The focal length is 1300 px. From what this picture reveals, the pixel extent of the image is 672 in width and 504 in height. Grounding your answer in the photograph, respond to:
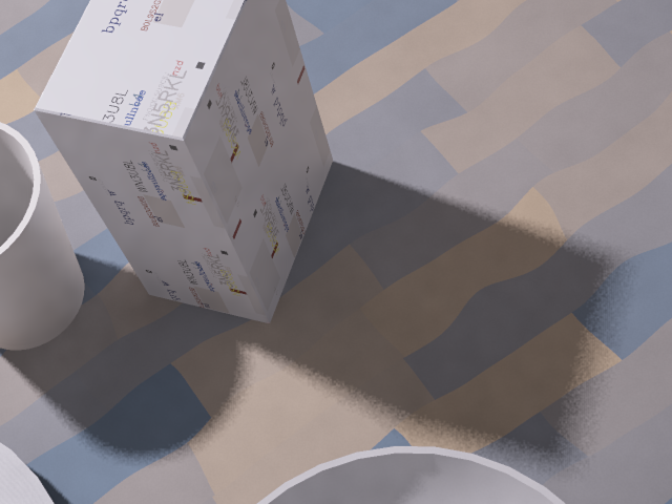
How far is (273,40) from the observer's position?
55.3 cm

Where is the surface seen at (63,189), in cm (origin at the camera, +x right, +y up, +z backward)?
(-14.3, 3.3, -68.4)

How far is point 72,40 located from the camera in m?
0.520

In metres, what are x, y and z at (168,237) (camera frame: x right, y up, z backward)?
(-0.074, 0.006, -0.574)

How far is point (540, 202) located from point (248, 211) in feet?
0.506

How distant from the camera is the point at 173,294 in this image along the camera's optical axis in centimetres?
63.3

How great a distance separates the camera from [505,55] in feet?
2.234

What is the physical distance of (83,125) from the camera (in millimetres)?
505

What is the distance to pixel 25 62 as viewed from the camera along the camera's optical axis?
73.1 cm

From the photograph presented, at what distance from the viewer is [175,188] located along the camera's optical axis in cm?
52.7

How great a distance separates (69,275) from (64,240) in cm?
2.0

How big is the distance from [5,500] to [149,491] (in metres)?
0.064

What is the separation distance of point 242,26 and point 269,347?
6.68 inches

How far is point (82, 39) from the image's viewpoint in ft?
1.705
